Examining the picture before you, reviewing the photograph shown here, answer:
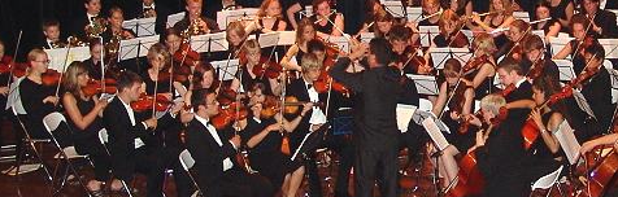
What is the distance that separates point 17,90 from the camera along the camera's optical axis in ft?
40.8

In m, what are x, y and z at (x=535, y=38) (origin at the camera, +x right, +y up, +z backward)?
(1.74, 0.47, -11.68)

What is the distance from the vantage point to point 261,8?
14.2m

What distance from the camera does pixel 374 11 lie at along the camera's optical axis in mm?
13621

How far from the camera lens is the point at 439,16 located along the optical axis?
1351 centimetres

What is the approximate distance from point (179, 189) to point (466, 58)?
2.46 meters

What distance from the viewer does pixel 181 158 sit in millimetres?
10581

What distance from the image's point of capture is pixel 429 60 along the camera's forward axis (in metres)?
12.3

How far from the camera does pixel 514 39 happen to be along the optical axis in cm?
1237

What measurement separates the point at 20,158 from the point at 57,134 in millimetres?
1174

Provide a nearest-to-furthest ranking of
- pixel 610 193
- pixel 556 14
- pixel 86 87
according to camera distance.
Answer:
pixel 610 193 → pixel 86 87 → pixel 556 14

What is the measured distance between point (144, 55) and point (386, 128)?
349 centimetres

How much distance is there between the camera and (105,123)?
38.6ft

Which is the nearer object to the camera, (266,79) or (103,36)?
(266,79)

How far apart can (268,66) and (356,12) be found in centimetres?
541

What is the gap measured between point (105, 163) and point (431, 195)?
2491 millimetres

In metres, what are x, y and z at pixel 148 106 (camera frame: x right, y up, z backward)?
(-1.19, -0.06, -11.60)

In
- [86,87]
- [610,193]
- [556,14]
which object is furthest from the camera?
[556,14]

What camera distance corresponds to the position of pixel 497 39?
13.6m

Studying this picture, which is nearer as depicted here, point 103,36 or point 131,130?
point 131,130

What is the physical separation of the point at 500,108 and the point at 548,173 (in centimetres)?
55

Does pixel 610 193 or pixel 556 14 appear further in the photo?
pixel 556 14

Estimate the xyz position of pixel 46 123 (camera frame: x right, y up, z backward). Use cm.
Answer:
(-197, -19, -1182)
